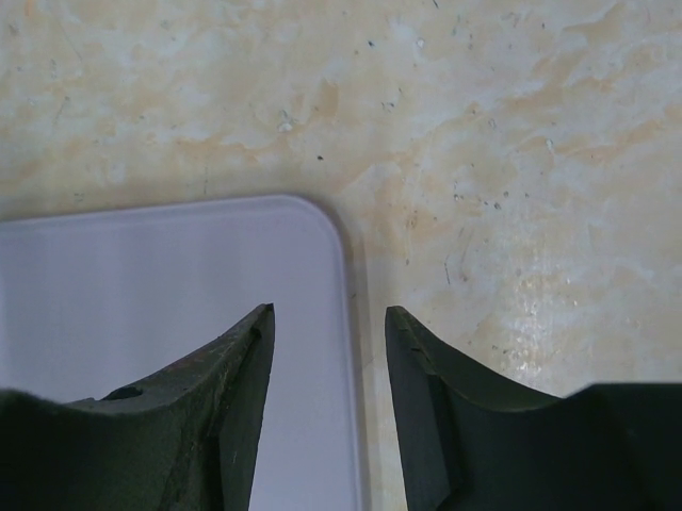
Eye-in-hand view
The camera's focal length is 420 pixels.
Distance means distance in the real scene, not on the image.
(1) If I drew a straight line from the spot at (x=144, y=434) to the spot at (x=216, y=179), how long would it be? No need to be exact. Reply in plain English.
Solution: Measured in 3D, the distance from the spot at (x=144, y=434) to the spot at (x=216, y=179) is 21 cm.
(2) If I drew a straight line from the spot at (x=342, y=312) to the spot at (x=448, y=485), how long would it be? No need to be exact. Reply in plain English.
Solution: Measured in 3D, the distance from the spot at (x=342, y=312) to the spot at (x=448, y=485) is 16 cm.
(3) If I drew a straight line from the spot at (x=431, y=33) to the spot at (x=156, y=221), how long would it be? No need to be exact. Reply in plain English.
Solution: Measured in 3D, the distance from the spot at (x=431, y=33) to the spot at (x=156, y=221) is 19 cm.
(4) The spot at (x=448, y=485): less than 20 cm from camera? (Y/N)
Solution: Y
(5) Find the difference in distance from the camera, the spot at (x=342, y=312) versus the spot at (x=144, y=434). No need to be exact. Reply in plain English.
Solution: Along the optical axis, the spot at (x=342, y=312) is offset behind the spot at (x=144, y=434) by 18 cm.
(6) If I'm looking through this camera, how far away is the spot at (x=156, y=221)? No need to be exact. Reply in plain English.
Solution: The spot at (x=156, y=221) is at a depth of 25 cm.
